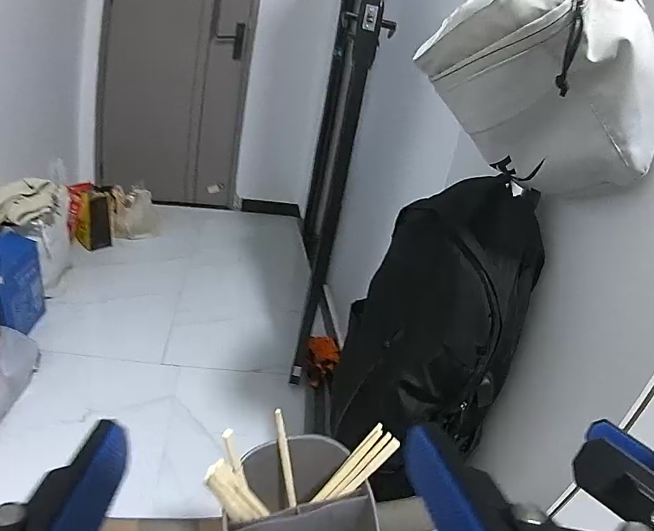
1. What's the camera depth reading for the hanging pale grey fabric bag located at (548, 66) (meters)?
About 0.27m.
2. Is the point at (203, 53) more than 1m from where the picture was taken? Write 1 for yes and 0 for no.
1
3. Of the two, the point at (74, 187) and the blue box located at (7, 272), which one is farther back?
The point at (74, 187).
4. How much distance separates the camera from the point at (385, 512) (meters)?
About 0.41m.
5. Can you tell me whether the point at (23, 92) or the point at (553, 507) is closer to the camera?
The point at (553, 507).
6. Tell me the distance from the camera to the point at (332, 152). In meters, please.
About 2.08m.
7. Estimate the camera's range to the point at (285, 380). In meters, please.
About 1.21m.
